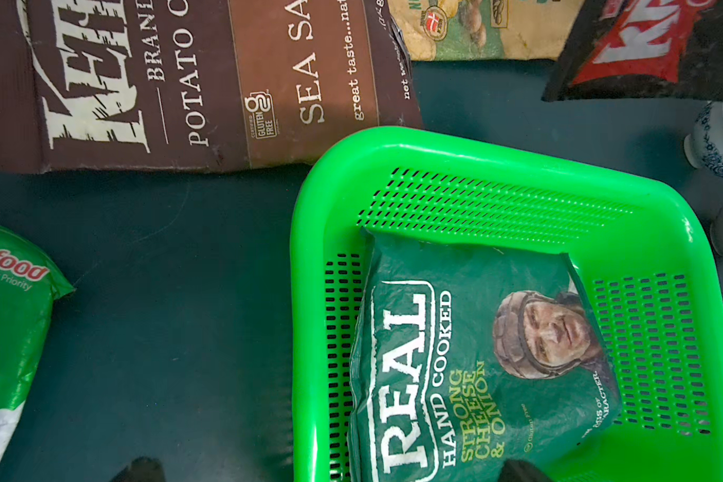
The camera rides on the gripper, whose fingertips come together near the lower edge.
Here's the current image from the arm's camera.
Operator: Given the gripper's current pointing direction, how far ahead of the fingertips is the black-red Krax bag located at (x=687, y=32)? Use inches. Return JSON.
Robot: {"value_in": 8.6}
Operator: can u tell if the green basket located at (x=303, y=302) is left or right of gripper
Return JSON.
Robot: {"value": "left"}
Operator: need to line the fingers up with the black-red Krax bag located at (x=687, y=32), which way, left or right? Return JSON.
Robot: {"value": "right"}
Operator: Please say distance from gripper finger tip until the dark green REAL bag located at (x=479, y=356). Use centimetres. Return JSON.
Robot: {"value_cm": 21.9}
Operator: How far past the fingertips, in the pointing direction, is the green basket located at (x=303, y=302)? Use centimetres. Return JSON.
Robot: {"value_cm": 8.3}
